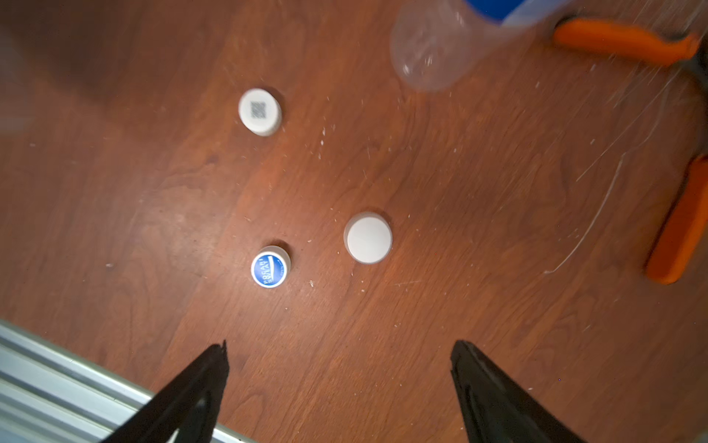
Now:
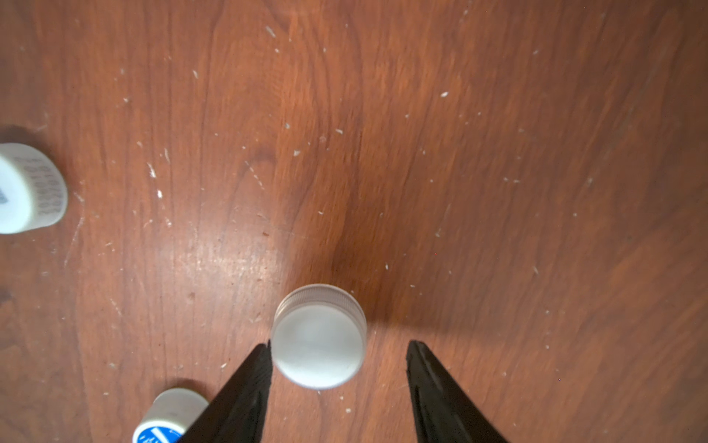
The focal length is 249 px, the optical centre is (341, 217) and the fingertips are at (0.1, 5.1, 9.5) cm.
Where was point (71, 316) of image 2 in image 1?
[243, 184]
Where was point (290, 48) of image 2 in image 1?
[403, 109]
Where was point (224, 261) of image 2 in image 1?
[335, 185]
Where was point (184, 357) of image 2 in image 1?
[291, 229]
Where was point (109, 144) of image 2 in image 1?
[310, 112]
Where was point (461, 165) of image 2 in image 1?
[453, 181]
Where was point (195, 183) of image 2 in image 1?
[340, 144]
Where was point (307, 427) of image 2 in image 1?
[337, 294]
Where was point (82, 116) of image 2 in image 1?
[305, 96]
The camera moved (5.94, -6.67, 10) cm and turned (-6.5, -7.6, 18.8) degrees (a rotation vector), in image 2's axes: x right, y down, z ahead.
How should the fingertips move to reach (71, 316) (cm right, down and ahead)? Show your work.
Same point in image 1: (243, 184)
Lens distortion: small
Without the rotation = (243, 184) rotated by (6.5, 7.6, -18.8) degrees = (268, 185)
Shift in x = 268 - 71 = 197 px
Pixels from centre = 268 - 341 = -73 px
Depth = (focal length · move right - pixels from centre · move ahead) / shift = (249 · 5.94 - (-73) · 10) / 197 = (1479.06 - (-730)) / 197 = 2209.06 / 197 = 11.2 cm
Right of the camera ≈ -12.2 cm
Down from the camera ≈ 4.2 cm
Offset = (right, down, depth) - fingertips = (-12.2, 4.2, 11.2) - (0.1, 5.1, 9.5) = (-12.3, -0.9, 1.7) cm
Between the fingers? no
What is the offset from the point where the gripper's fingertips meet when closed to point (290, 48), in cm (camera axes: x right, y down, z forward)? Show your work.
Same point in image 1: (403, 109)
Lens distortion: small
Without the rotation = (403, 109) rotated by (6.5, 7.6, -18.8) degrees = (396, 48)
Shift in x = 396 - 290 = 106 px
Pixels from centre = 396 - 341 = 55 px
Depth = (focal length · move right - pixels from centre · move ahead) / shift = (249 · 5.94 - 55 · 10) / 106 = (1479.06 - 550) / 106 = 929.06 / 106 = 8.8 cm
Right of the camera ≈ -1.8 cm
Down from the camera ≈ -5.6 cm
Offset = (right, down, depth) - fingertips = (-1.8, -5.6, 8.8) - (0.1, 5.1, 9.5) = (-1.9, -10.7, -0.7) cm
Between the fingers? no
